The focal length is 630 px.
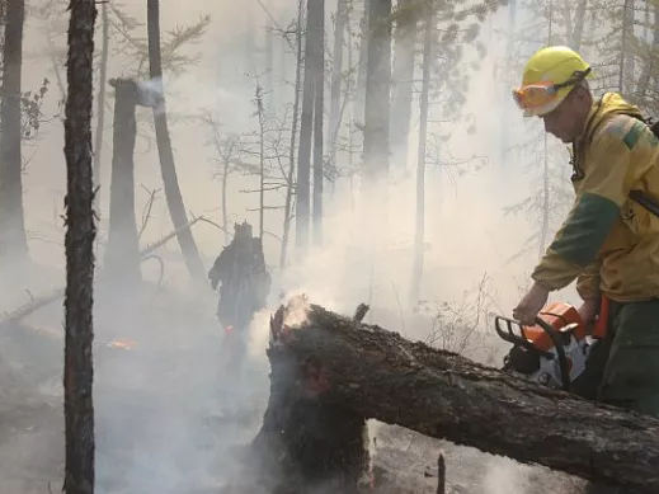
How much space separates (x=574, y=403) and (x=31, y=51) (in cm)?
2879

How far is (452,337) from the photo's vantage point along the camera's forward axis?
10.5m

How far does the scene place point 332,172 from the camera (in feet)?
66.6

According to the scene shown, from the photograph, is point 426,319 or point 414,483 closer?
point 414,483

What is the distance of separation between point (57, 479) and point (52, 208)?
97.5ft

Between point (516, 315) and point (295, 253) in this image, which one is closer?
point (516, 315)

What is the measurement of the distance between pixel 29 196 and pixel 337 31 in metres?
17.1

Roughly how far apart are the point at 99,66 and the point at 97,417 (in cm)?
2244

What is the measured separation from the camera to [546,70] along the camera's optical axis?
350 centimetres

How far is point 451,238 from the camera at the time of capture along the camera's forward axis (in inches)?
976

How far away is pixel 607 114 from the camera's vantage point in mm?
3407

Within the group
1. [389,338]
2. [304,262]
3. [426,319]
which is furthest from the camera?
[304,262]

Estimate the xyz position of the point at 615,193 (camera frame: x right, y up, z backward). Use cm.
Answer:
(147, 27, -320)

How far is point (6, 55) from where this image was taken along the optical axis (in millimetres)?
12087

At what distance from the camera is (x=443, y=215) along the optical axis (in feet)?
96.8

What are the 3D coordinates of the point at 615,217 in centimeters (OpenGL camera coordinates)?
(147, 15, -319)

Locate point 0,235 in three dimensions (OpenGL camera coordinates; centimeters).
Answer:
(-659, 23, -1279)

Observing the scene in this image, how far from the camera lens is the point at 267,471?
4498mm

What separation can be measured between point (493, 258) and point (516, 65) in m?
11.0

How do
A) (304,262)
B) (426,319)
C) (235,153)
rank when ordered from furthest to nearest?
(235,153) > (304,262) > (426,319)

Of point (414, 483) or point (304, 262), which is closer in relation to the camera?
point (414, 483)

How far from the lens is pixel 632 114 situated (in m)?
3.46

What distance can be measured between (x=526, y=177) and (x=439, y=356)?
33.9 metres
